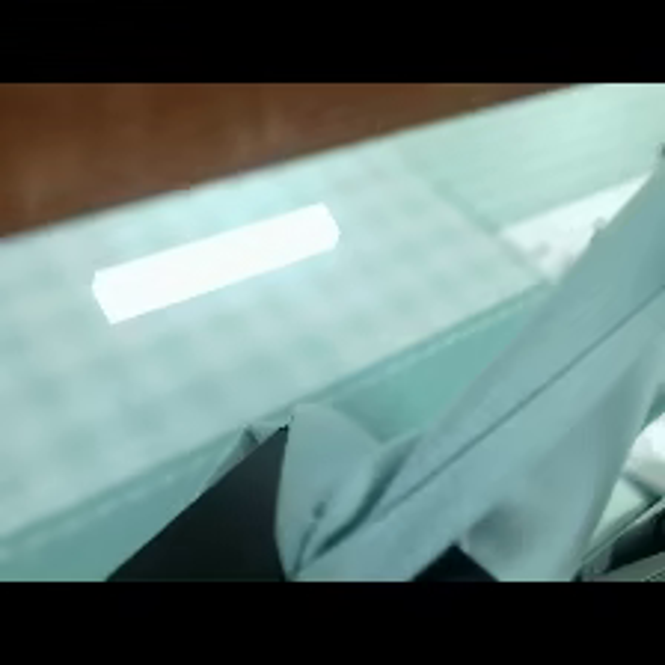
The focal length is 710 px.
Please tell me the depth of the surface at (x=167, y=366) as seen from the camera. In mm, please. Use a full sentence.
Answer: Along the camera's viewing axis, the surface at (x=167, y=366) is 808 millimetres out.
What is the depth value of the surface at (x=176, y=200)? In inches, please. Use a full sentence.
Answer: The camera is separated from the surface at (x=176, y=200) by 38.8 inches.
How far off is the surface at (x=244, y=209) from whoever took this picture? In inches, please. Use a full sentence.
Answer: In camera coordinates, the surface at (x=244, y=209) has a depth of 39.5 inches.
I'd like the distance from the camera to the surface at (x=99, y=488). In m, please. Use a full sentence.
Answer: The distance from the camera to the surface at (x=99, y=488) is 0.701 metres.
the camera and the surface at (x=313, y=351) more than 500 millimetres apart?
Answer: Yes
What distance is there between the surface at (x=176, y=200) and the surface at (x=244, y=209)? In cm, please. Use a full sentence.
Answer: The distance of the surface at (x=176, y=200) from the surface at (x=244, y=209) is about 9.5 centimetres.
